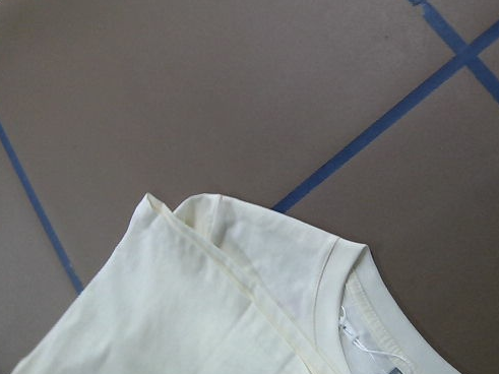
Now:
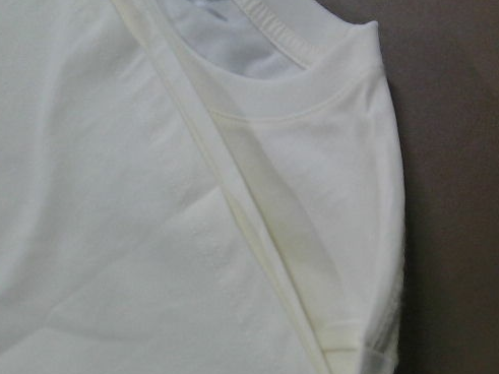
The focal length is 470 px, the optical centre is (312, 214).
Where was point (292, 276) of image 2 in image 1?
out of view
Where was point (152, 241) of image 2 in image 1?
out of view
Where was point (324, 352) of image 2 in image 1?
out of view
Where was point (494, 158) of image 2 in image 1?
out of view
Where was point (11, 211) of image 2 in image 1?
out of view
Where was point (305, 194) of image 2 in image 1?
out of view
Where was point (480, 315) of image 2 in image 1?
out of view
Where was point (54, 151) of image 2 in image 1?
out of view
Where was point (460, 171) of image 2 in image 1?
out of view
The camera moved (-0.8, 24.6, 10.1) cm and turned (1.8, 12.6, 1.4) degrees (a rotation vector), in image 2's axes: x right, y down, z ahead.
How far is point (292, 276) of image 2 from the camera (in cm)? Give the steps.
Match in image 1: out of view, so can't triangulate
Estimated depth ≈ 20.6 cm
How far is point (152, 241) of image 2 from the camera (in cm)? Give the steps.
Match in image 1: out of view, so can't triangulate
Estimated depth ≈ 23.3 cm
